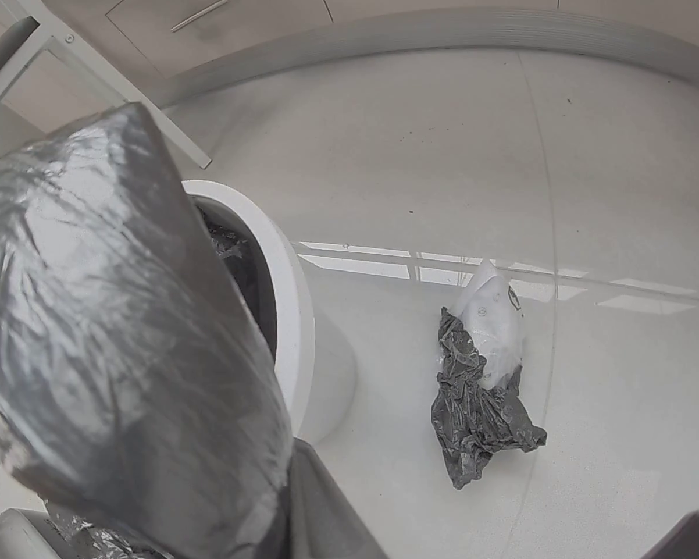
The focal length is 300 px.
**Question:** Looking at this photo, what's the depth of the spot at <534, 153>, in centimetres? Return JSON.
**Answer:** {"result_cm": 39.7}

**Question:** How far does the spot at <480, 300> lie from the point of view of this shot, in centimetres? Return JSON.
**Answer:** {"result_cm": 28.0}

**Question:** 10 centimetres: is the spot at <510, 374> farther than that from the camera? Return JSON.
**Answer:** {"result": true}

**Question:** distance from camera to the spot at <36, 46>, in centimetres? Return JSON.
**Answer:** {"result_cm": 20.3}

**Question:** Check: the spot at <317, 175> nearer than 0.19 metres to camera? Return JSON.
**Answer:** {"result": false}

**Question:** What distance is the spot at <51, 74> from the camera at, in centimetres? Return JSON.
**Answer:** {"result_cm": 48.6}

